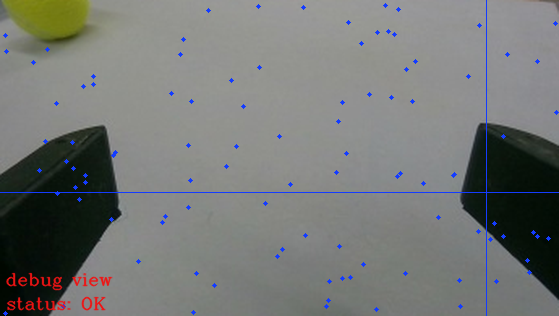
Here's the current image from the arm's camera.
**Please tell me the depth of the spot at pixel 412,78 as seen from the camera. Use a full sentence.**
Measured from the camera, the spot at pixel 412,78 is 24.3 centimetres away.

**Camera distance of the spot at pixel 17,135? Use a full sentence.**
Seen from the camera, the spot at pixel 17,135 lies at a depth of 21.5 centimetres.

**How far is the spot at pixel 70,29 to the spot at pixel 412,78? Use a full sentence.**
The 3D distance between the spot at pixel 70,29 and the spot at pixel 412,78 comes to 29.0 centimetres.

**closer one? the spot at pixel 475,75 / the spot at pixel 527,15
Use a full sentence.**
In the comparison between the spot at pixel 475,75 and the spot at pixel 527,15, the closer to the camera is the spot at pixel 475,75.

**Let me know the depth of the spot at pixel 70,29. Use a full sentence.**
From the lens, the spot at pixel 70,29 is about 30.1 centimetres away.

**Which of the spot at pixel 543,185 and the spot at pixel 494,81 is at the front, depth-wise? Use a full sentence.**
Of the spot at pixel 543,185 and the spot at pixel 494,81, the lower depth value goes to the spot at pixel 543,185.

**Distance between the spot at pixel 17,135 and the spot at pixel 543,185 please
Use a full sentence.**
The vector from the spot at pixel 17,135 to the spot at pixel 543,185 has a length of 26.2 centimetres.

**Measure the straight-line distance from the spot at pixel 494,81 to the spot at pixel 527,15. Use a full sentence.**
The distance separating the spot at pixel 494,81 and the spot at pixel 527,15 is roughly 12.2 centimetres.

